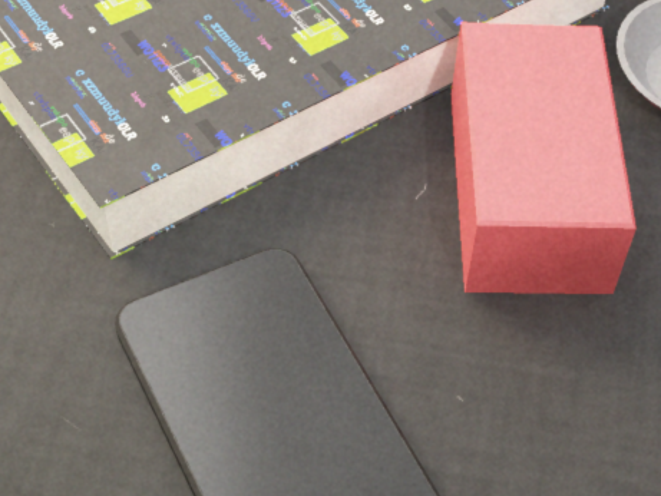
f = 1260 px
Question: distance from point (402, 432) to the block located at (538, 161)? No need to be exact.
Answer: 11 cm

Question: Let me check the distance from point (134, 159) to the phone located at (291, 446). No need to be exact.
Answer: 12 cm

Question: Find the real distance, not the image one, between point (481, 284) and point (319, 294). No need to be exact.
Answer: 6 cm

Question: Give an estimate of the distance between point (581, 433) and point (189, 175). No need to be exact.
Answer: 17 cm

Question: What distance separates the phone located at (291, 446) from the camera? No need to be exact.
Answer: 41 cm

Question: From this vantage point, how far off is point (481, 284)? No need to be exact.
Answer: 45 cm

